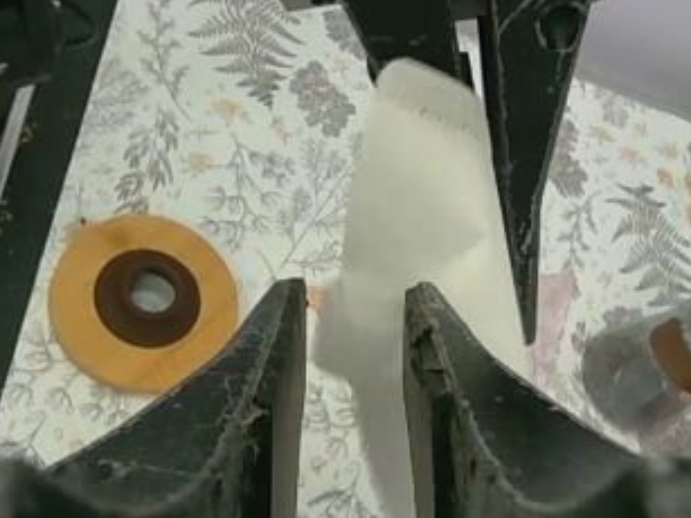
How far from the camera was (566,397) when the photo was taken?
27.04 inches

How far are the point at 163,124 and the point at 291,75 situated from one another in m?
0.126

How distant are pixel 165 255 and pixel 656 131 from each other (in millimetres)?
545

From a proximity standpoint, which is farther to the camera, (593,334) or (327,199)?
(593,334)

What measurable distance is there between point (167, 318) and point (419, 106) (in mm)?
439

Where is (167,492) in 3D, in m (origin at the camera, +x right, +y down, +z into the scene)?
(-0.013, 0.018, 0.068)

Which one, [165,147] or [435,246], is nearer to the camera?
[435,246]

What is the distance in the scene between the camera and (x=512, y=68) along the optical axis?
0.513ft

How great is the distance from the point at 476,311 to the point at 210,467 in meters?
0.089

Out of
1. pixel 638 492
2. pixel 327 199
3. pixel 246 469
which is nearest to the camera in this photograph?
pixel 638 492

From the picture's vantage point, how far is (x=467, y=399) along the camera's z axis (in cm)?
9.5

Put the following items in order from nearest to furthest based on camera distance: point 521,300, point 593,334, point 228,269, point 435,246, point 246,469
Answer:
point 246,469 → point 435,246 → point 521,300 → point 228,269 → point 593,334

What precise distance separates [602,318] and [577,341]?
3.9 cm

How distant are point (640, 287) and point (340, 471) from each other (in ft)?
1.132

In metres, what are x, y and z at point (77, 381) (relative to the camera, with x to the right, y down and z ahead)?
(-0.161, 0.073, 0.540)

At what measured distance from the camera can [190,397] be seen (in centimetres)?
9.8

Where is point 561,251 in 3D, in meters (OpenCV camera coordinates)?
(0.186, -0.007, 0.757)

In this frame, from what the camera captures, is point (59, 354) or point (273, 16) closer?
point (59, 354)

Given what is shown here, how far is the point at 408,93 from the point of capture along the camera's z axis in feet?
0.494

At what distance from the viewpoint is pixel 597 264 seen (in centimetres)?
76.6

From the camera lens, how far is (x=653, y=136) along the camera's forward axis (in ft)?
2.896

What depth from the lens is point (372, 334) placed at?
0.162m

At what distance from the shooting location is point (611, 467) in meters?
0.075
